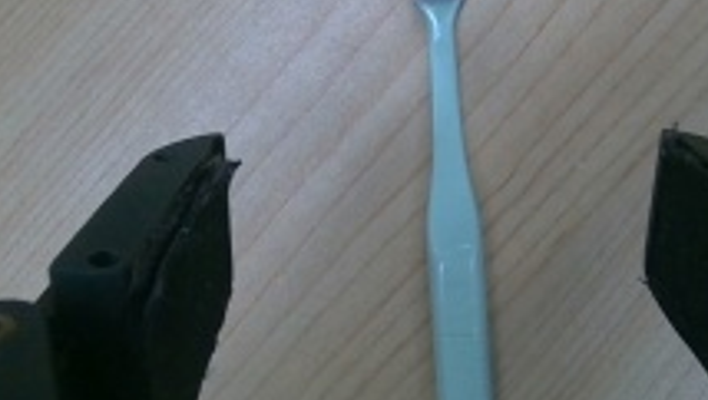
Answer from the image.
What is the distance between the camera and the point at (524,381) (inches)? The camera is 7 inches from the point at (524,381).
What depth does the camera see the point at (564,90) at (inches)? I'd estimate 6 inches.
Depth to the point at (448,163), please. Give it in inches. It's roughly 6 inches from the lens.
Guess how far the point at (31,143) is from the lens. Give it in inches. Approximately 7 inches.
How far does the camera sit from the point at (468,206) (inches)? Approximately 6 inches.
